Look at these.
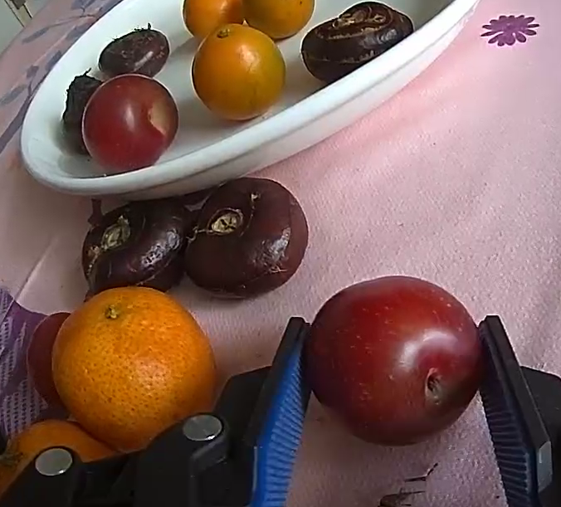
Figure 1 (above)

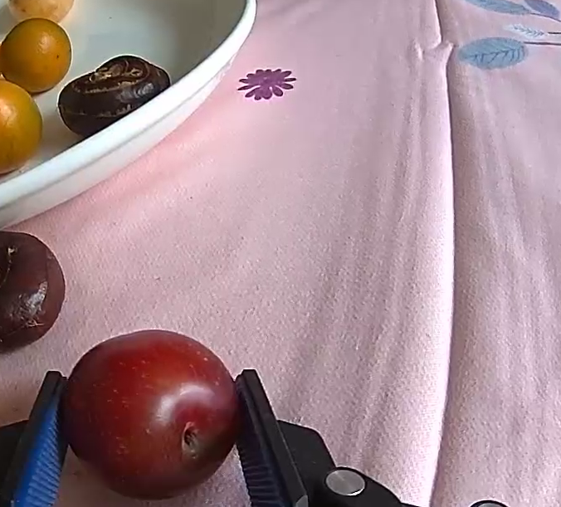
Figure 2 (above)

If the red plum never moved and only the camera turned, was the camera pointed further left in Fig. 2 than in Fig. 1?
no
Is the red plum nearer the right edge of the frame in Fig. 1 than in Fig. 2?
yes
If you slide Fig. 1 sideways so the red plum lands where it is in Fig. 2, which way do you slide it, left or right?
left
